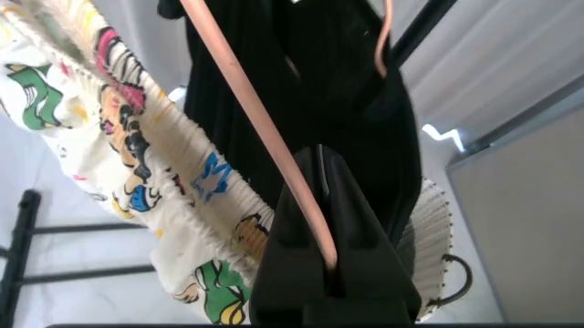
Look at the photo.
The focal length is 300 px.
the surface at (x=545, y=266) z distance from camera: 111.8 centimetres
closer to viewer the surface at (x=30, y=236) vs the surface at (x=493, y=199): the surface at (x=30, y=236)
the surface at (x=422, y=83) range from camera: 123.8 centimetres
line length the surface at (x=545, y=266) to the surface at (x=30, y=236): 179.8 centimetres
